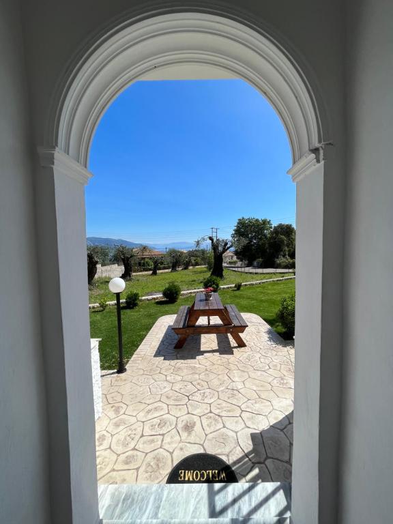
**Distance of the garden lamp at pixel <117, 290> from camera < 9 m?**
yes

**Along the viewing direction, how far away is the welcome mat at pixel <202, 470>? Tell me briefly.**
Roughly 2.44 m from the viewpoint.

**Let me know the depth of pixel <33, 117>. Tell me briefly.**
Depth: 1.68 m.

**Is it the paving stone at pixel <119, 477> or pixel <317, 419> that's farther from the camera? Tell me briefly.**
The paving stone at pixel <119, 477> is deeper.

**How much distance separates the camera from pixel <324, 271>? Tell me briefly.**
Pixel <324, 271> sits about 1.69 m away.

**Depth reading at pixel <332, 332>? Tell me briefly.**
Its depth is about 1.70 m.

